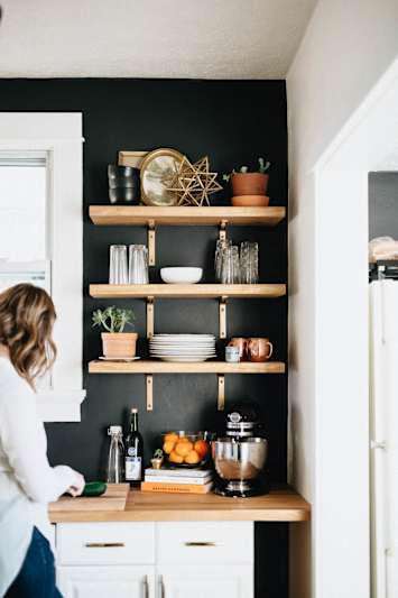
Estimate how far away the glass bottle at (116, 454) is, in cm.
348.2
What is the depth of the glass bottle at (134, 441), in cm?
346.1
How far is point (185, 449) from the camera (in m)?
3.414
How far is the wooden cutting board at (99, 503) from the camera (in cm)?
311.7
